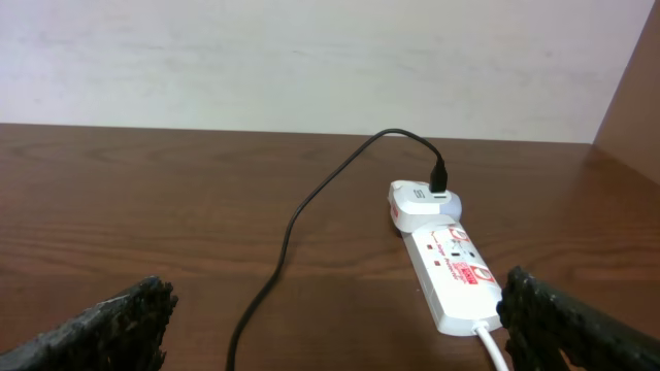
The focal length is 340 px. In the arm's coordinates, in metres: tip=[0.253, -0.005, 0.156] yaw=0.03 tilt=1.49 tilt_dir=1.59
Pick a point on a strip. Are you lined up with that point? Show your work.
Strip: at (449, 266)
Going straight down, the gripper lands: below the picture
Offset right in the picture ≈ 0.116 m
Offset up in the picture ≈ 0.164 m
Picture right, in the arm's axes = (cos(yaw), sin(yaw)) = (cos(0.03), sin(0.03)) = (1.000, 0.030)
Picture up, in the arm's axes = (-sin(yaw), cos(yaw)) = (-0.030, 1.000)
Move = offset right · picture right + offset up · picture up = 0.116 · (1.000, 0.030) + 0.164 · (-0.030, 1.000) = (0.111, 0.167) m
New position = tip + move = (0.253, -0.005) + (0.111, 0.167) = (0.364, 0.162) m
Distance to move = √(0.111² + 0.167²) = 0.201 m
Lined up (within 0.02 m)? 0.201 ≥ 0.02, so no
